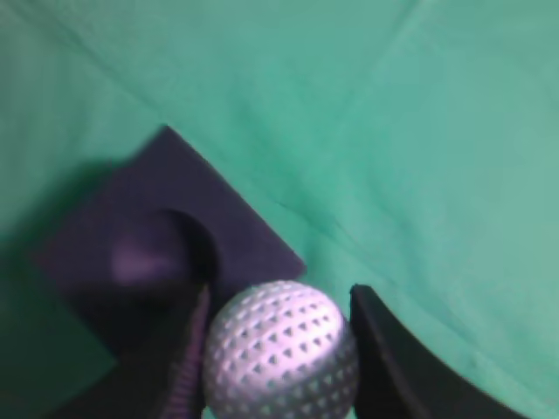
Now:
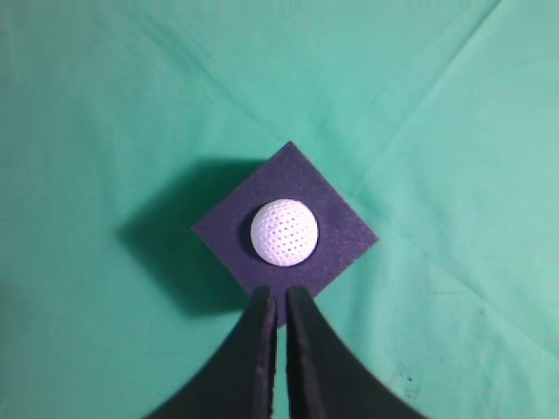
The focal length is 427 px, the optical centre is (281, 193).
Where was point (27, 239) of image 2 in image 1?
out of view
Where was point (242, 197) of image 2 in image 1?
[96, 214]
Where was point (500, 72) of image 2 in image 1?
[472, 37]
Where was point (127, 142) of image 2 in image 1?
out of view
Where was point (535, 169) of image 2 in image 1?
[526, 161]
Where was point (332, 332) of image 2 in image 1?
on the gripper
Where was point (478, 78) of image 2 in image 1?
[445, 45]
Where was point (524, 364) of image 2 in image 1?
out of view
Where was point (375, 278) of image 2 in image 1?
hidden
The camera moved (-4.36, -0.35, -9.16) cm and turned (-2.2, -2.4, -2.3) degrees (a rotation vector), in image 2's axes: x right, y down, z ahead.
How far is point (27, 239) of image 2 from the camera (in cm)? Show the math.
In image 1: out of view, so can't triangulate
Depth by eye ≈ 35.9 cm
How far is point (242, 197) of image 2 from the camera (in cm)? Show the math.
In image 1: (96, 214)
Lens distortion: small
Without the rotation = (96, 214) rotated by (2.2, 2.4, 2.3) degrees = (117, 190)
Shift in x = 117 - 242 = -125 px
Pixels from centre = 117 - 281 = -164 px
Depth = (focal length · move right - pixels from centre · move ahead) / shift = (427 · (-4.36) - (-164) · (-9.16)) / (-125) = (-1861.72 - 1502.24) / (-125) = -3363.96 / (-125) = 26.9 cm
